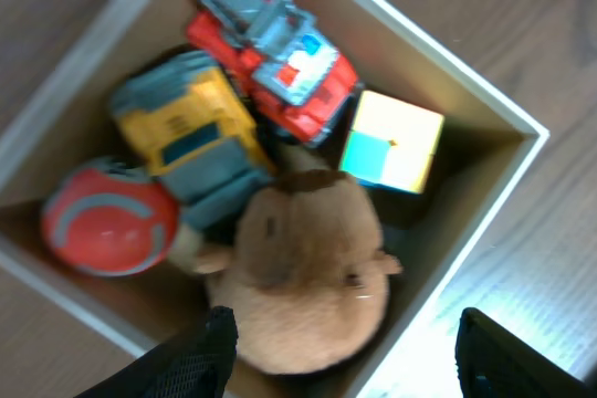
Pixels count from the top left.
the red ball at (111, 211) depth from viewpoint (centimeters): 16.2
direct distance the red ball at (111, 211)–the plush toy at (300, 283) (centimeters): 9.2
gripper opening for the red ball at (111, 211) (centimeters): 5.5
the plush toy at (300, 283) distance to camera (centimeters): 15.9
